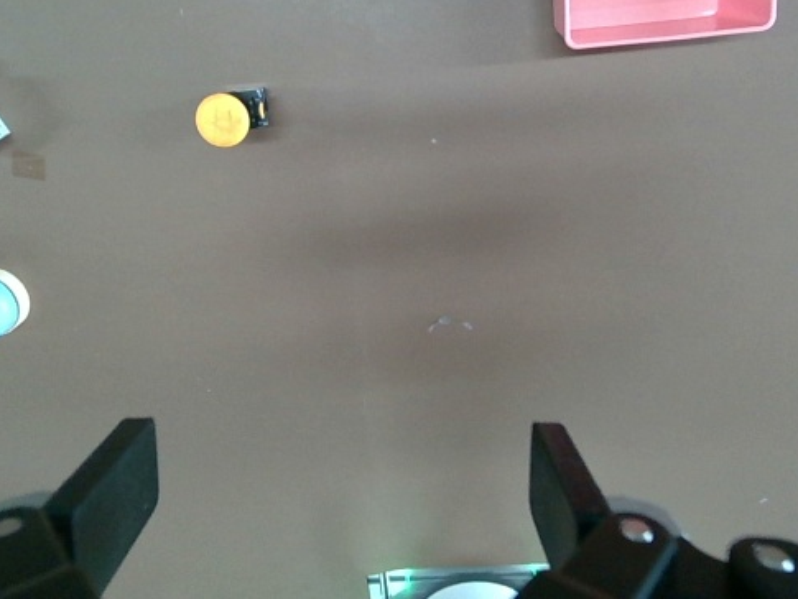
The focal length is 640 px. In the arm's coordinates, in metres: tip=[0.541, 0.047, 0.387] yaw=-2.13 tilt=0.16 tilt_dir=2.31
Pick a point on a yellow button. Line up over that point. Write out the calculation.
Yellow button: pixel (221, 117)
Going straight down, the gripper lands at: (394, 154)
Offset right in the picture ≈ -0.121 m
Offset up in the picture ≈ 0.044 m
Picture right, in the arm's axes = (cos(yaw), sin(yaw)) = (cos(-2.13), sin(-2.13)) = (-0.531, -0.848)
Picture up, in the arm's axes = (-sin(yaw), cos(yaw)) = (0.848, -0.531)
Move = offset right × picture right + offset up × picture up = -0.121 × (-0.531, -0.848) + 0.044 × (0.848, -0.531) = (0.102, 0.079) m
Target = tip + move = (0.541, 0.047) + (0.102, 0.079) = (0.643, 0.126) m
Length of the move = √(0.102² + 0.079²) = 0.129 m
Lined up already (within 0.02 m)? 0.129 ≥ 0.02, so no
